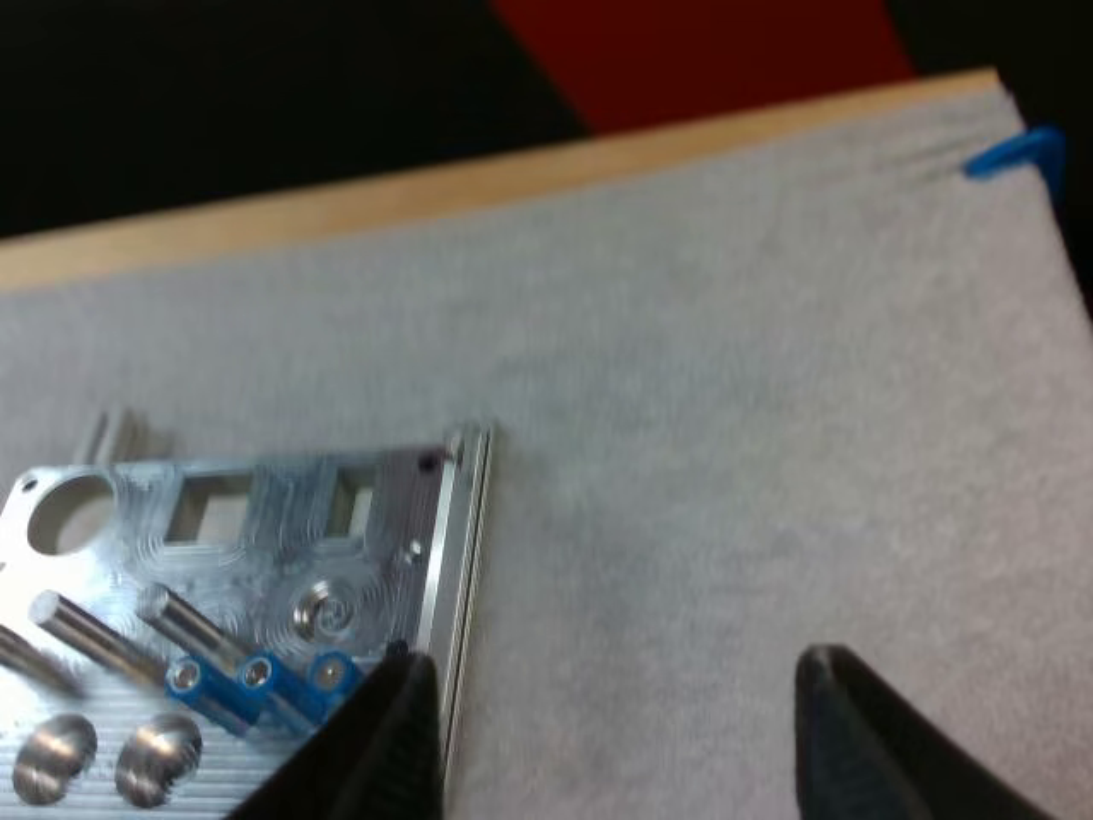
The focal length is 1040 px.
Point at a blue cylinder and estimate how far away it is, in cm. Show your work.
Location: (195, 682)
Endpoints: (169, 668), (256, 719)
Size in pixels = sqrt((256 - 169)^2 + (719 - 668)^2) = 101 px
Actual size: about 4.4 cm
Depth = focal length * actual size / size in pixels = 1040 * 4.4 / 101 = 45.3 cm
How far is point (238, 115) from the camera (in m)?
1.031
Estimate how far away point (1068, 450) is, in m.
0.499
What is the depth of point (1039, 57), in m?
0.984
